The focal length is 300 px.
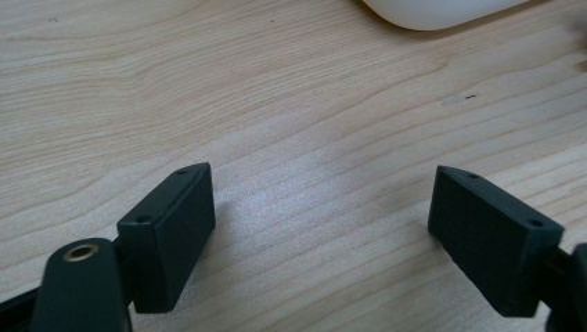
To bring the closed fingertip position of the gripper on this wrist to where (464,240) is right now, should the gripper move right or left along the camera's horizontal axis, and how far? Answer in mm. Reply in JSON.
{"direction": "right", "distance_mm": 34}

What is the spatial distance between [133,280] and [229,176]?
0.055 meters

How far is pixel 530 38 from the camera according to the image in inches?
6.06

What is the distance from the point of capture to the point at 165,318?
0.090 metres

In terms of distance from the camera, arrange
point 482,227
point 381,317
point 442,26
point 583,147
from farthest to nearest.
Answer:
point 442,26
point 583,147
point 381,317
point 482,227

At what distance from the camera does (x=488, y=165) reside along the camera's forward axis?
0.117 m

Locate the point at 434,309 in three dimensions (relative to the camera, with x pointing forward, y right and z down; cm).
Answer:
(9.3, 4.4, 4.4)

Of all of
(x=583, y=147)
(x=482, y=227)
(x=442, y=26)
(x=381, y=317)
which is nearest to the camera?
(x=482, y=227)

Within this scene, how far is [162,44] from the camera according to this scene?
0.146 metres

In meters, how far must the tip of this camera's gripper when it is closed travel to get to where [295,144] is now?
0.020

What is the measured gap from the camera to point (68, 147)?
0.386 ft

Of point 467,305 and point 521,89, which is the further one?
point 521,89

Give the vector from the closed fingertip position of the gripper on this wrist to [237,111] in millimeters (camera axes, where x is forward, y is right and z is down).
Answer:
(15, -34, -31)

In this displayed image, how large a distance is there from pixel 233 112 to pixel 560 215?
0.130m

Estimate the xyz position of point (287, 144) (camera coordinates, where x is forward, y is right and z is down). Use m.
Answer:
(0.121, -0.003, -0.009)

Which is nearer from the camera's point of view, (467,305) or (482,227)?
(482,227)

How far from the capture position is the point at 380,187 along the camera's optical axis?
112 millimetres

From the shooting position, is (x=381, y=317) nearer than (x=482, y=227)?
No

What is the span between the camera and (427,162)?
0.117 meters

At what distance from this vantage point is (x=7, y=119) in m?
0.123

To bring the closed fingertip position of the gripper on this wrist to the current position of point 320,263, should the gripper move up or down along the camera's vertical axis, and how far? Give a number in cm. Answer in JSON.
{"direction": "down", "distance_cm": 2.5}

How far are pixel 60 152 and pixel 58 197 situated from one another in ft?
0.064

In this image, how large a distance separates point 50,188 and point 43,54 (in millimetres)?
75

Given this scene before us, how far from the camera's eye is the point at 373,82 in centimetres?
13.7

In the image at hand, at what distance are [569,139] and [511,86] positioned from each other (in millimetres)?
32

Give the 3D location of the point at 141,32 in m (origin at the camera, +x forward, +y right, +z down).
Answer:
(0.150, -0.076, -0.067)

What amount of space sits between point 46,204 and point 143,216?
2.76 inches
